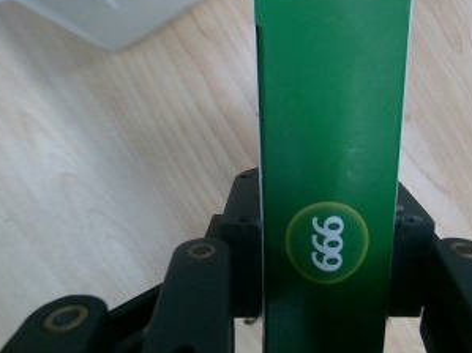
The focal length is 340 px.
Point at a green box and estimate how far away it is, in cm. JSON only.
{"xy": [333, 32], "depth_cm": 6.1}
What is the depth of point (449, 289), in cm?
6.4
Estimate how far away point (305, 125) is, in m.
0.065
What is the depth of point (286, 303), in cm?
7.4
